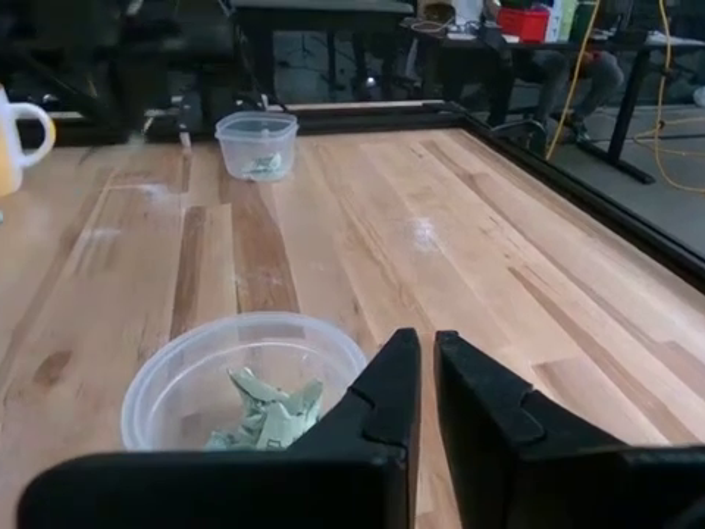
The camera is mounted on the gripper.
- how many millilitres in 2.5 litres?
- 2.5 litres is 2500 millilitres.
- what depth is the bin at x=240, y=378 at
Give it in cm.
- Around 22.4 centimetres.
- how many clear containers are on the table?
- There are two clear containers on the table.
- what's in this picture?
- A robot gripper is over a wooden table holding clear plastic containers with crumpled pale green pieces inside, plus part of a mug at the left, with a cluttered work area behind.
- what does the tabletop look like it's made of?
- It looks like it's made of wood.
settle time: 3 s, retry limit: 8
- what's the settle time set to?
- 3 s
